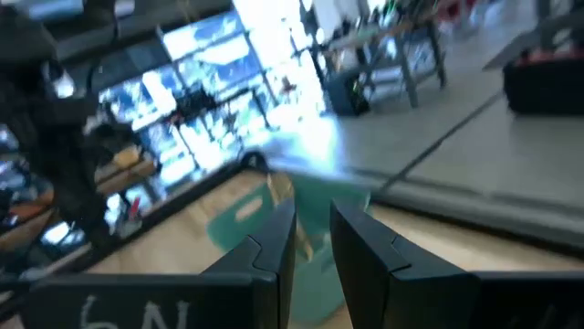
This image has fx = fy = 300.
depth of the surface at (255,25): 4.01m
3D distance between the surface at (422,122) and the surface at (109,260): 2.75m
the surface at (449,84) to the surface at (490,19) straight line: 2.08m
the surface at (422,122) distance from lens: 2.80m
